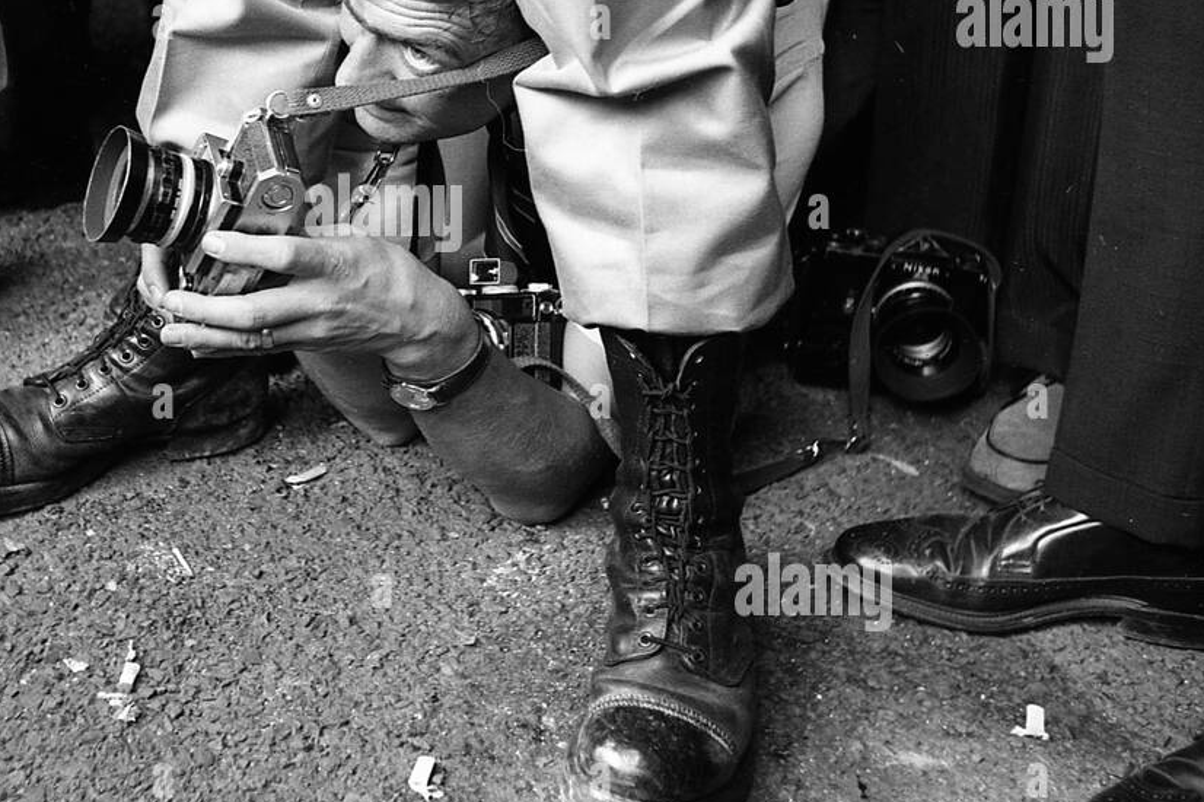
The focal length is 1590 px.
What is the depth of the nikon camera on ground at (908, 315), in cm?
181.6
